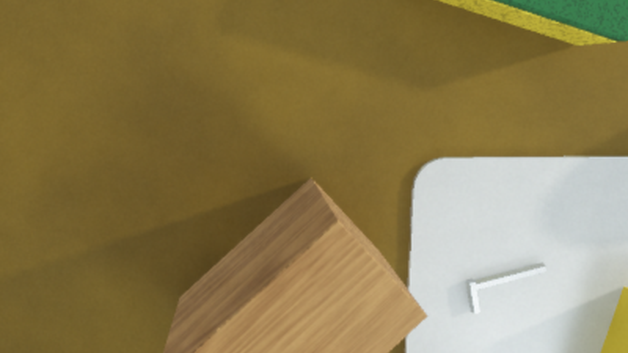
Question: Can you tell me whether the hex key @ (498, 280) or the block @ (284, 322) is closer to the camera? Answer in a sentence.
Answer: That's the block.

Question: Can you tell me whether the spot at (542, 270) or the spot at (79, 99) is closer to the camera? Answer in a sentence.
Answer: That's the spot at (79, 99).

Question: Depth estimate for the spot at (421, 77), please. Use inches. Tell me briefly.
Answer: Looks like 9.3 in.

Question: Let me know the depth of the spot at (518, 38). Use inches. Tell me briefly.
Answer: Somewhere near 9.4 in.

